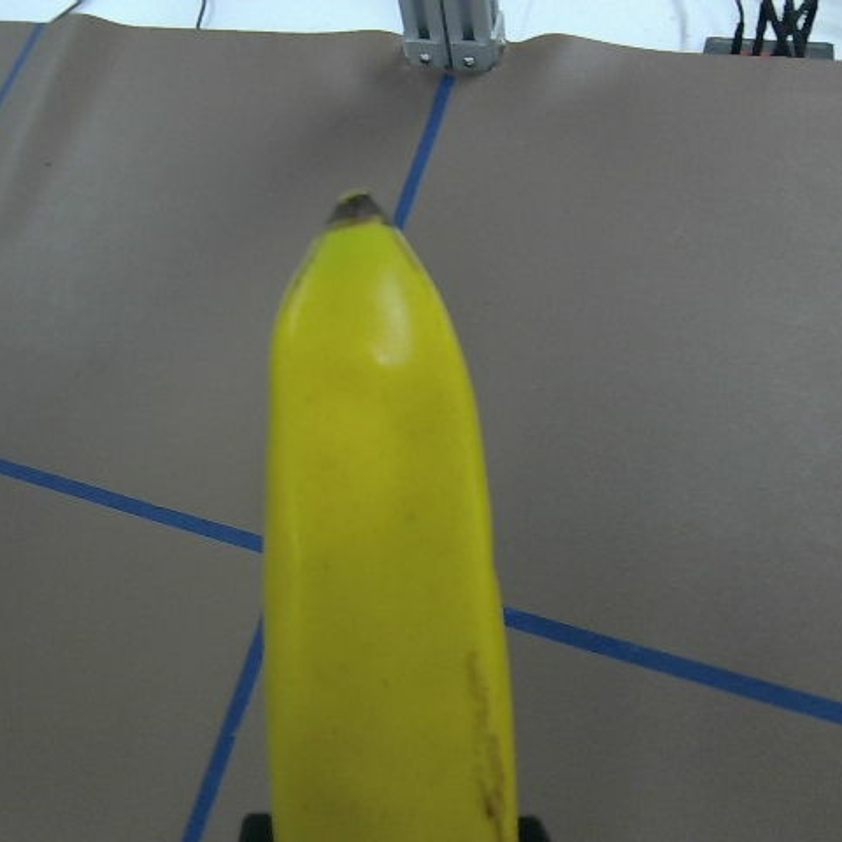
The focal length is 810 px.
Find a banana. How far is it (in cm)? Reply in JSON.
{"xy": [388, 693], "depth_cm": 12.2}
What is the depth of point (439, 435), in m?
0.13
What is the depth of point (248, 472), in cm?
51.6
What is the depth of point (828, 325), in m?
0.45
